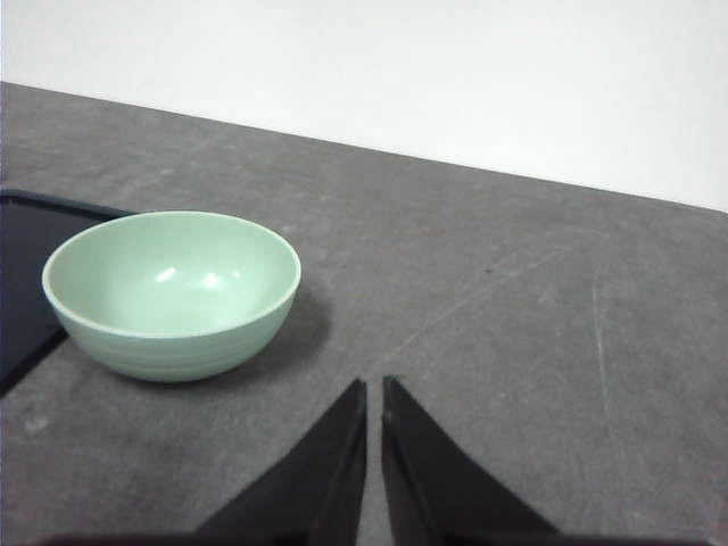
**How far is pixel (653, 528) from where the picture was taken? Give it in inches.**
It's roughly 10.1 inches from the lens.

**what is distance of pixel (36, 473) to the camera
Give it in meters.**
0.233 meters, roughly.

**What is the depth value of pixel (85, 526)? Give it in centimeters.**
21.6 centimeters from the camera.

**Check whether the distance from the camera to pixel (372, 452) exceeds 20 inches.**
nope

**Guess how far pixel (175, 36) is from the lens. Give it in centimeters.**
It's roughly 67.6 centimeters from the lens.

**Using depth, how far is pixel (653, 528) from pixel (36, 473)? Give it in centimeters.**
Estimated: 29.6 centimeters.

